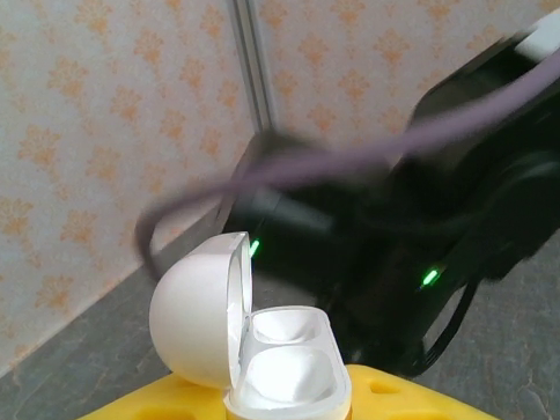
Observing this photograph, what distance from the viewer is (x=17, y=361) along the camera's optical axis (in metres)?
0.572

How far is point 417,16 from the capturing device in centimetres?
65.8

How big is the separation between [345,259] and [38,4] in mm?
539

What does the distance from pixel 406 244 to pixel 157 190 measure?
0.600m

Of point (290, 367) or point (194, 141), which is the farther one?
point (194, 141)

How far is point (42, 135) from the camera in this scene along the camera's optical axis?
57.6 centimetres

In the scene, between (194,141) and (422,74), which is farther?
(194,141)

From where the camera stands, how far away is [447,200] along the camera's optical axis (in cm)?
18.2

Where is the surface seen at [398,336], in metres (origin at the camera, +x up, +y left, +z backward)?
(-0.061, -0.057, -0.217)

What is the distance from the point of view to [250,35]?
813 millimetres

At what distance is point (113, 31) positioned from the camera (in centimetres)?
63.2

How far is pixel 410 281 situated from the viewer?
0.676 feet

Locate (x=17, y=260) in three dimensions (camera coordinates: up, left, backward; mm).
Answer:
(-65, 332, -576)

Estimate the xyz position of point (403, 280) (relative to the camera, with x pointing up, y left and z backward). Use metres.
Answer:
(-0.032, -0.056, -0.207)

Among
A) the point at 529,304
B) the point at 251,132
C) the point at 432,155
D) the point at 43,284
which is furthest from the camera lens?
the point at 251,132

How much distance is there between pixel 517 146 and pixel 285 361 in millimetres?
132

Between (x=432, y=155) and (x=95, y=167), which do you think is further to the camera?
(x=95, y=167)

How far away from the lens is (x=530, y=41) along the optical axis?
0.632ft

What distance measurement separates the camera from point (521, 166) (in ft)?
0.536

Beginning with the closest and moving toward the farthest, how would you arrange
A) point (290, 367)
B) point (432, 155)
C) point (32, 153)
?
point (290, 367) → point (432, 155) → point (32, 153)

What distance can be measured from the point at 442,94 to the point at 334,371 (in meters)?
0.173

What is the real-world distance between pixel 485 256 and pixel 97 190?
586 millimetres

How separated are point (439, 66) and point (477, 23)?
0.078 m
